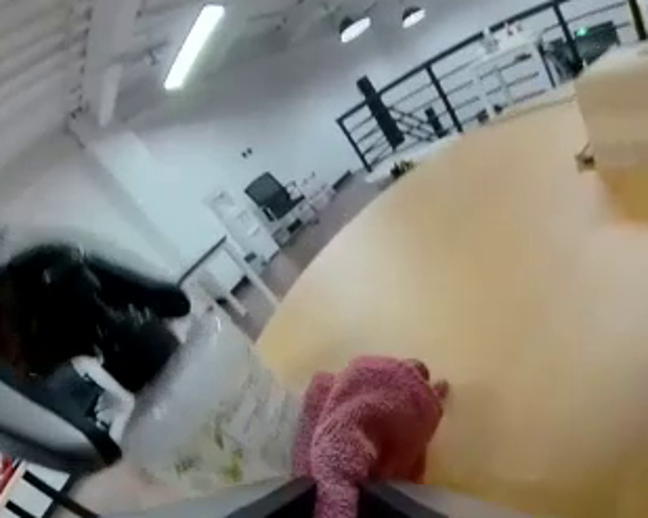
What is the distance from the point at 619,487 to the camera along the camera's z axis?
76 mm

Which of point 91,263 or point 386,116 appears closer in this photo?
point 91,263

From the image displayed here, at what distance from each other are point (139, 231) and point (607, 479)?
3.984 m

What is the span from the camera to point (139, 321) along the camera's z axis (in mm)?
134

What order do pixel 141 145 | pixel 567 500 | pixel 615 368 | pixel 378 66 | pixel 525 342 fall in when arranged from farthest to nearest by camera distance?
pixel 378 66 > pixel 141 145 > pixel 525 342 > pixel 615 368 > pixel 567 500

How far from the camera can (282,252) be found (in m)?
3.960

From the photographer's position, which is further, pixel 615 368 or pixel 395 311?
pixel 395 311

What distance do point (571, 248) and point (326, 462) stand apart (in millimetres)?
234

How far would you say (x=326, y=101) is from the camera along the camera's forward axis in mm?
4996

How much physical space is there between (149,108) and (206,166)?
1.037 metres

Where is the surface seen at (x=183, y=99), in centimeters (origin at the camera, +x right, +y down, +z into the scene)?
(-180.1, -210.5, 387.0)

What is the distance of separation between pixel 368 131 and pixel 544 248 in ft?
13.843

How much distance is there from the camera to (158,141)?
364.0 centimetres

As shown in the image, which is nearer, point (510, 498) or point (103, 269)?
point (510, 498)

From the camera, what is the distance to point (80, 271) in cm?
14.3

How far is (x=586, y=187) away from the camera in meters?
0.248

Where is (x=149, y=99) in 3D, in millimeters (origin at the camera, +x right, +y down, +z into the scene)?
(-2143, -2043, 3624)

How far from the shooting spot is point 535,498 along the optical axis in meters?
0.096

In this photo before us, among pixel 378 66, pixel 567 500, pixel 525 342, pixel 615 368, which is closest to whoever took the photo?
pixel 567 500

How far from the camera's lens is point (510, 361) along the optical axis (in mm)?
164

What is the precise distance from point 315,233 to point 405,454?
364.9cm

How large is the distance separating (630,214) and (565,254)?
0.067m

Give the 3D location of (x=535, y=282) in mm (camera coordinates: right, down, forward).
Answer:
(154, 12, 202)
